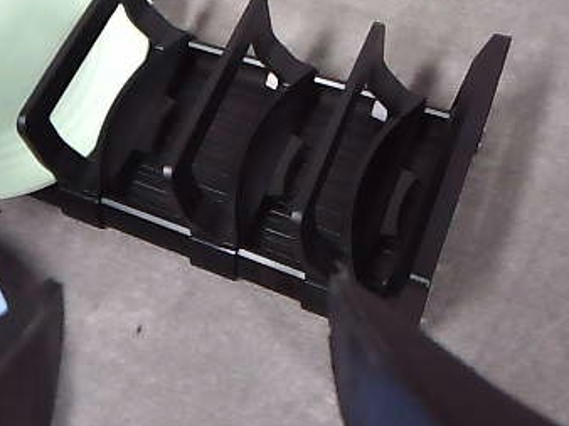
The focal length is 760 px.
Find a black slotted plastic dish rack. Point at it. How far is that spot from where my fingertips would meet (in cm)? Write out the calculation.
Where the fingertips would meet: at (198, 302), depth ≈ 12.3 cm
Black slotted plastic dish rack: at (273, 172), depth ≈ 37.0 cm
Forward = object depth - fingertip depth = 37.0 - 12.3 = 24.7 cm
Right of the fingertips ≈ 3.9 cm
Down from the fingertips ≈ -0.4 cm
Straight-line distance = √(forward² + right² + down²) = √(24.7² + 3.9² + (-0.4)²) = 25.0 cm
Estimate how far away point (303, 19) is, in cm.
43.6
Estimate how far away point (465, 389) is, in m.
0.084
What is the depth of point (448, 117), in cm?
34.1
